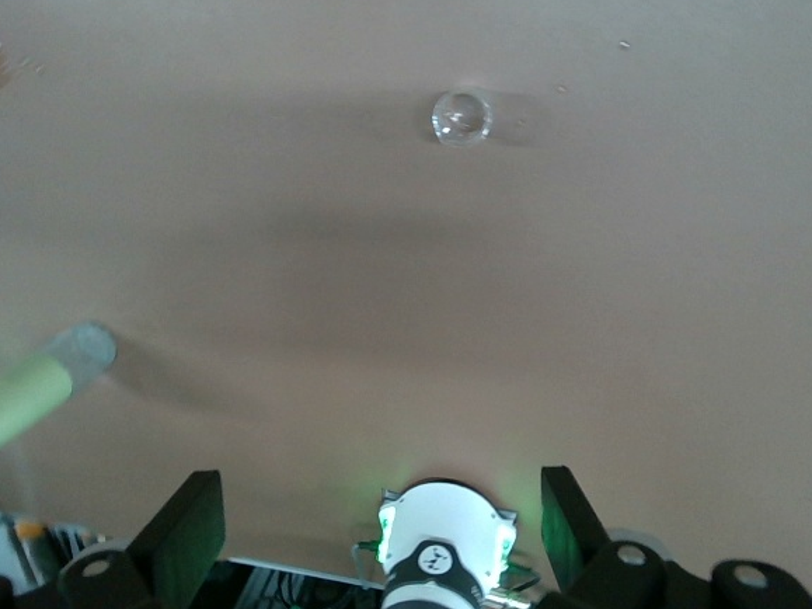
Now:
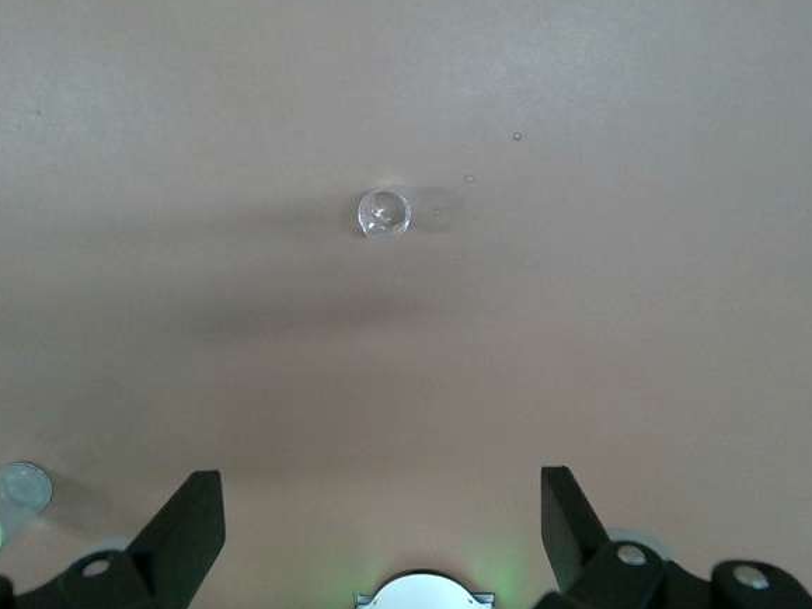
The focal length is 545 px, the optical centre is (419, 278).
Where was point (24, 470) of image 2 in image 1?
[92, 330]
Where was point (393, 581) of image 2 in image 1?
[421, 485]
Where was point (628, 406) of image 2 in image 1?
[691, 357]
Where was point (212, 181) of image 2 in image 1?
[283, 62]
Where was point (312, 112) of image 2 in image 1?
out of view
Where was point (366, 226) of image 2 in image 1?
[440, 130]
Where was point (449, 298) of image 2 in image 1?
[518, 218]
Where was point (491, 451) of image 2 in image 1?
[537, 379]
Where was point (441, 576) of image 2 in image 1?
[467, 488]
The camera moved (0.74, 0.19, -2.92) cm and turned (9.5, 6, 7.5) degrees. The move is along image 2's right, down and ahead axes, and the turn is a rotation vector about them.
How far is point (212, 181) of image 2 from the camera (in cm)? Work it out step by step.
Match in image 1: (283, 62)
Lens distortion: small
Corrected for the turn = (283, 62) rotated by (-9.5, -6, -7.5) degrees = (207, 178)
Shift in x = 207 - 212 = -5 px, too small to triangulate
Depth ~ 58.4 cm
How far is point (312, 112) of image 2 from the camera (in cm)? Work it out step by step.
Match in image 1: out of view, so can't triangulate
Depth ~ 56.0 cm
